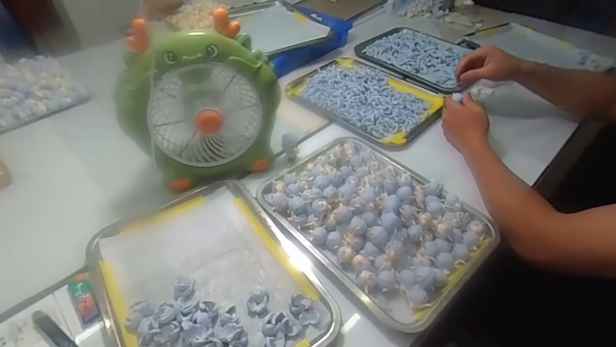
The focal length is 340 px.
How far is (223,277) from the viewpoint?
501 mm

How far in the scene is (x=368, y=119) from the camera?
0.757m

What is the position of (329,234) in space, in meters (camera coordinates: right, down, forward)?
(0.034, 0.097, 0.538)

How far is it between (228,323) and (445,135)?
1.820ft

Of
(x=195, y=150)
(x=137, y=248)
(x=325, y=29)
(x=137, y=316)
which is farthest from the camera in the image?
(x=325, y=29)

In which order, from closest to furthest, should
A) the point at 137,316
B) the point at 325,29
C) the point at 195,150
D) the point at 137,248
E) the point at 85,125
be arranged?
the point at 137,316
the point at 137,248
the point at 195,150
the point at 85,125
the point at 325,29

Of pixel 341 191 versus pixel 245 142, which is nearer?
pixel 341 191

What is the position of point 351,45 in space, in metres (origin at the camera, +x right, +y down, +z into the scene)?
(0.138, -0.408, 1.072)

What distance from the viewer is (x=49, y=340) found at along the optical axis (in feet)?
1.443

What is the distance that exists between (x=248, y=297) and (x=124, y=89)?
1.169 feet

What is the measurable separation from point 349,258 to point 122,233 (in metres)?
0.376

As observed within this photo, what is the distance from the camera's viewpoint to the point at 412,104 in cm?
81.0

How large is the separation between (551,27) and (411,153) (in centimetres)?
75.1

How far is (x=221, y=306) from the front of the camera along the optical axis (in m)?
0.459

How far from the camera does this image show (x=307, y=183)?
605 millimetres

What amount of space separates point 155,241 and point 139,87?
0.245m

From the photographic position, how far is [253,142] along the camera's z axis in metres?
0.628

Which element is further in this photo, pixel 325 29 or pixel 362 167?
pixel 325 29

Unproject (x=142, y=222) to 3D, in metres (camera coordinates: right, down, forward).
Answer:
(-0.287, 0.085, 0.582)

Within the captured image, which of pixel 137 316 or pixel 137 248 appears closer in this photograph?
pixel 137 316

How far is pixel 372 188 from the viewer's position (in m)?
0.582

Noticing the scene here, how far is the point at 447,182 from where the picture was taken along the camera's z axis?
67.7 cm

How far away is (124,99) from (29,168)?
35.1 centimetres
